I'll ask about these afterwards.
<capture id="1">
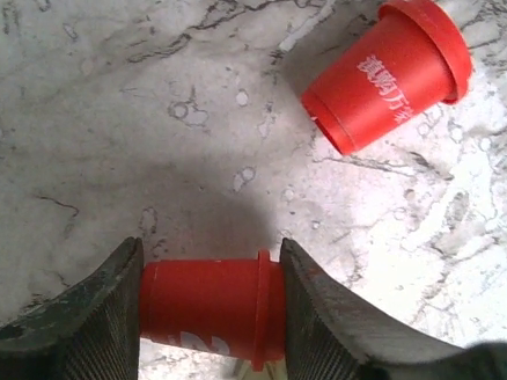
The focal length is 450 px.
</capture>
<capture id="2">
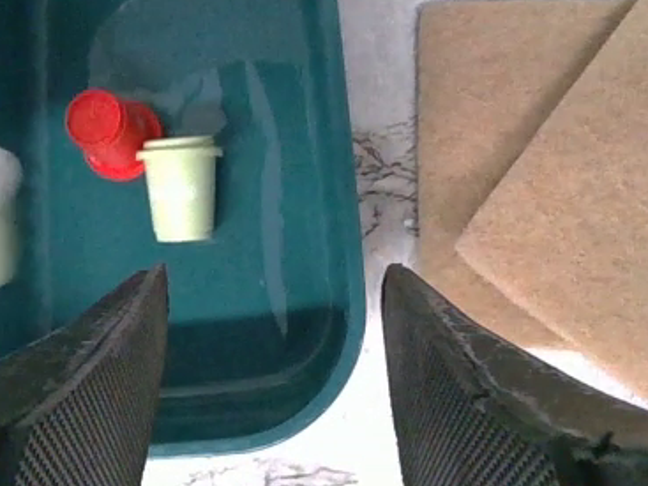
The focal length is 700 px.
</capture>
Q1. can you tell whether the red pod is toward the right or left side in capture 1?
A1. right

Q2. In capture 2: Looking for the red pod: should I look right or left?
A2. left

